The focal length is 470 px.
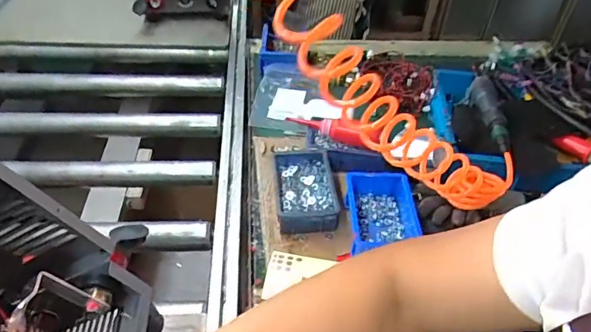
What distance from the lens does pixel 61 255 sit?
480 mm

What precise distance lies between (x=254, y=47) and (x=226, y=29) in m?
0.146

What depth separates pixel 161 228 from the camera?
75.8 centimetres

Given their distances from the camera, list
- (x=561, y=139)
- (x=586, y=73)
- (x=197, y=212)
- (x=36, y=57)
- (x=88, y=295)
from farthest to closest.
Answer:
1. (x=197, y=212)
2. (x=36, y=57)
3. (x=586, y=73)
4. (x=561, y=139)
5. (x=88, y=295)

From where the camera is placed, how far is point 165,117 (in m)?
0.970

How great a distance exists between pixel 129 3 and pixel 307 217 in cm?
83.0

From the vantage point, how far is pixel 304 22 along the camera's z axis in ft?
4.906

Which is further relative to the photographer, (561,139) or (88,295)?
(561,139)

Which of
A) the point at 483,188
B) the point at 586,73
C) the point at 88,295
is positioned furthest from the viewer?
the point at 586,73

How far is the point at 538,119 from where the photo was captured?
0.857 meters

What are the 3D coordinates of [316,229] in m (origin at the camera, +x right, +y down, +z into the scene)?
(0.032, 0.098, 0.727)

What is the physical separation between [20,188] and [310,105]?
1.954ft

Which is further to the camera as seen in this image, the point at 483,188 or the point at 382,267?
the point at 483,188

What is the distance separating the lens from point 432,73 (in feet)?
3.217

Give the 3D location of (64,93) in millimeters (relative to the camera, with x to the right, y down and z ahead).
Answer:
(-526, -165, 1077)

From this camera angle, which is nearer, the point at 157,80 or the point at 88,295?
the point at 88,295

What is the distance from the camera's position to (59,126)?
940 millimetres

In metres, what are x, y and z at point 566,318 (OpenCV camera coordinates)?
(0.156, 0.088, 0.272)

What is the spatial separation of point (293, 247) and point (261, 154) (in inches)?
8.25

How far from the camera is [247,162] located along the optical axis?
34.23 inches

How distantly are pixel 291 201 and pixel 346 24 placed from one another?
0.911m

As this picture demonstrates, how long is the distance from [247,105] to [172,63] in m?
0.281

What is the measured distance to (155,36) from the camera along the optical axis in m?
1.199
